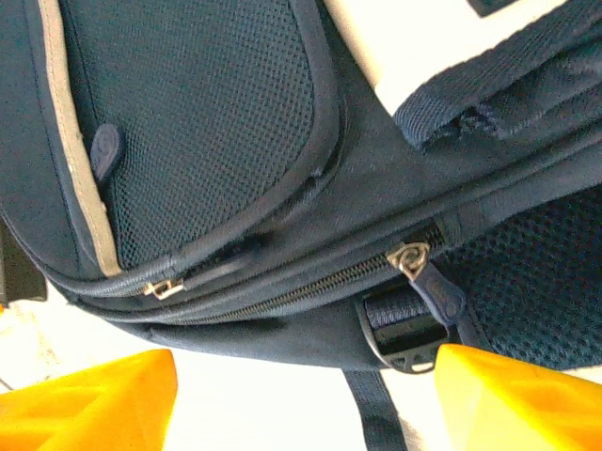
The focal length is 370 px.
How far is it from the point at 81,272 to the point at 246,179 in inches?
3.35

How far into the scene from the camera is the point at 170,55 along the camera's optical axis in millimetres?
129

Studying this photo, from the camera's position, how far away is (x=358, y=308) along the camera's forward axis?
0.490 feet

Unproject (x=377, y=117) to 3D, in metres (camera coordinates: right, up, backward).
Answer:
(0.021, 0.030, -0.103)

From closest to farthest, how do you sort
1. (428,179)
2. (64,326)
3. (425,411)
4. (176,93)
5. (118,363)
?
1. (118,363)
2. (428,179)
3. (176,93)
4. (425,411)
5. (64,326)

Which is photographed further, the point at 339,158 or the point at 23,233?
the point at 23,233

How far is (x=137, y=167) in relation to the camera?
137 mm

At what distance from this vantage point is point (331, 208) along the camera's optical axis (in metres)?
0.112

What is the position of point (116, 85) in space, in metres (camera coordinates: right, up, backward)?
(-0.073, 0.055, -0.143)

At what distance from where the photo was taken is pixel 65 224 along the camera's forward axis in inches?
5.94

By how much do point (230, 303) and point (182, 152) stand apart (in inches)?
2.27

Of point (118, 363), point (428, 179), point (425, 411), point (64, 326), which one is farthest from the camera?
point (64, 326)

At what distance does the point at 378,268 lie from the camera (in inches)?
4.66

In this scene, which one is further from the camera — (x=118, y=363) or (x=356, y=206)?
(x=356, y=206)

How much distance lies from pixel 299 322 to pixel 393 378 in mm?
96

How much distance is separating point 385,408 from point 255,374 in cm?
10.2

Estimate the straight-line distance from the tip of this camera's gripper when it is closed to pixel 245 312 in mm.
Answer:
51

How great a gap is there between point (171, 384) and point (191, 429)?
10.85 inches

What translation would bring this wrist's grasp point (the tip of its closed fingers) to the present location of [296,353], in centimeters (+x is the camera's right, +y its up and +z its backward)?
(-0.3, -2.0, -6.6)

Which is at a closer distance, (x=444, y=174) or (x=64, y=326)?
(x=444, y=174)

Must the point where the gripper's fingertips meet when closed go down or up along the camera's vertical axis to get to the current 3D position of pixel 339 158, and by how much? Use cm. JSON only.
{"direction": "up", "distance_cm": 5.5}

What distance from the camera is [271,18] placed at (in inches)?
4.19

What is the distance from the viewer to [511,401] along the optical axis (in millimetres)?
63

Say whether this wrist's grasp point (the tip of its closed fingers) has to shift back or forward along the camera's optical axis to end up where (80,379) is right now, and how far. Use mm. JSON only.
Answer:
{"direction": "back", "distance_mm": 19}

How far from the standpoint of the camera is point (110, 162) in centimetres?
13.9

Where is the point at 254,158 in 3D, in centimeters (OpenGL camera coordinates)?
(-1.5, 2.1, -11.2)

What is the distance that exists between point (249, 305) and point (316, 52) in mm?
88
